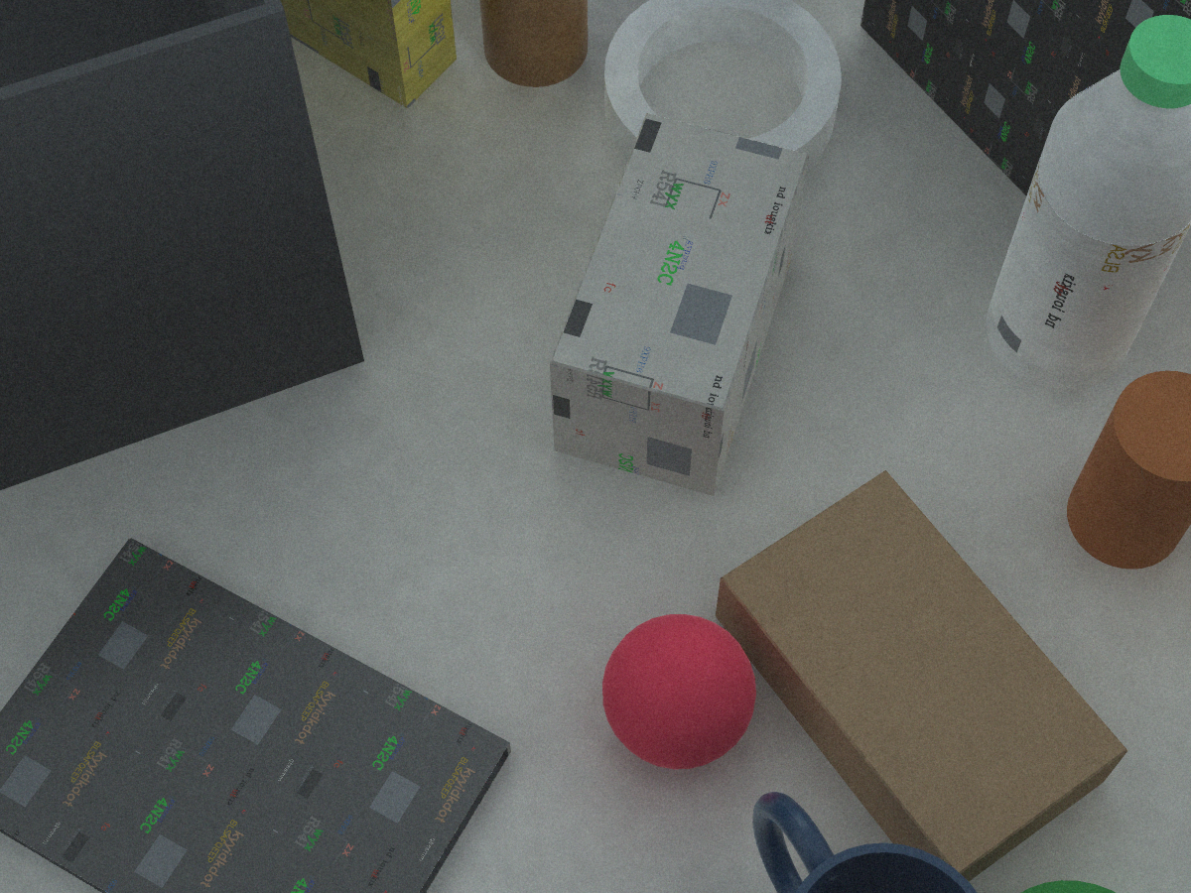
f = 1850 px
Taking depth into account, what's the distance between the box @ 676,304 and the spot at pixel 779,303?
About 9.9 cm.
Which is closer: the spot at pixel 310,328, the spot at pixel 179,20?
The spot at pixel 310,328 is closer.
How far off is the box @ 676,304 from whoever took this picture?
The camera is 70.7 cm from the box @ 676,304.
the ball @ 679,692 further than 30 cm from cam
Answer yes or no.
yes
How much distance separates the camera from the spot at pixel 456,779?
The depth is 68.3 cm.
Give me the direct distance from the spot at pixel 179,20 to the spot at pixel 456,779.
Close to 39.6 cm.
